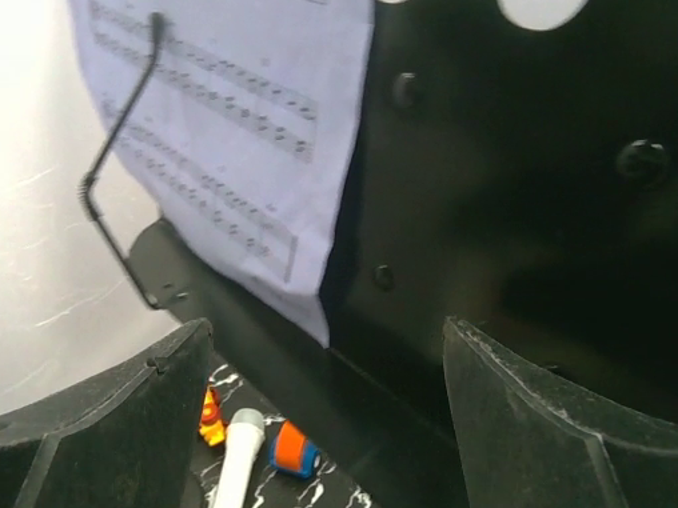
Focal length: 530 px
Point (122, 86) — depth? ~26.9 cm
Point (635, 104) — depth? ~11.1 cm
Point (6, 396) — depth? ~66.4 cm
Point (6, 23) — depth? ~55.8 cm
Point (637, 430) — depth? ~7.3 cm
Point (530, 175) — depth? ~13.5 cm
